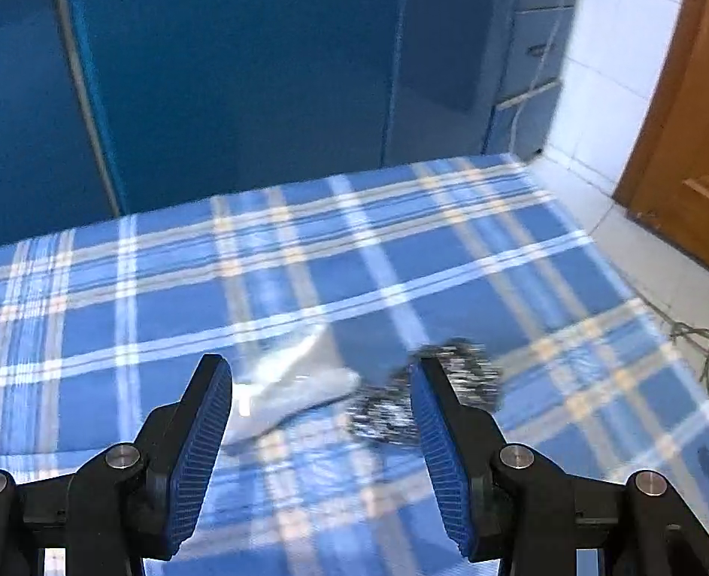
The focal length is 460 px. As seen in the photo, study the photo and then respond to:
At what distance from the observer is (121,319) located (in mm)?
241

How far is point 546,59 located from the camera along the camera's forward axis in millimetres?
1047

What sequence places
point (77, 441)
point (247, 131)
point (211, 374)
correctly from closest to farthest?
point (211, 374), point (77, 441), point (247, 131)

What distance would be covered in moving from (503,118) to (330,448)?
104.8 cm

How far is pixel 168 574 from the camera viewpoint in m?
0.16

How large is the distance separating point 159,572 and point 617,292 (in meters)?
0.30

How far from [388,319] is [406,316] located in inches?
0.40

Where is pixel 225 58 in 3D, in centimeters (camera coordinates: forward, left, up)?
(46.9, 14.6, 26.1)

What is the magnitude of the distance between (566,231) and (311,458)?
23.5cm

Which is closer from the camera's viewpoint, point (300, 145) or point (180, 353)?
point (180, 353)

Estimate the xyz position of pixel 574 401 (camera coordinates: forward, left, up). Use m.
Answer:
(0.222, -0.117, -0.062)

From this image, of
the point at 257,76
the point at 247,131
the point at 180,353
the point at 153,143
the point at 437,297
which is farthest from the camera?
the point at 247,131

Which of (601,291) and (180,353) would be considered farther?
(601,291)

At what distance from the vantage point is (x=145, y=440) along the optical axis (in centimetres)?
8.2

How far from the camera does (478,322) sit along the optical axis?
0.26 meters

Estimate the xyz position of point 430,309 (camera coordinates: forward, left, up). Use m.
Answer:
(0.260, -0.043, -0.012)

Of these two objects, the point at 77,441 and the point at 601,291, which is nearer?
the point at 77,441

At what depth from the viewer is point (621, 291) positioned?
0.28 m

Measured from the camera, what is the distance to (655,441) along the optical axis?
204 millimetres

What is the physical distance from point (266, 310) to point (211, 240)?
0.07 meters

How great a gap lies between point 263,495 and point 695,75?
4.106 ft

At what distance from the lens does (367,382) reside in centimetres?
22.8

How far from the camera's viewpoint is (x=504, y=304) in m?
0.27
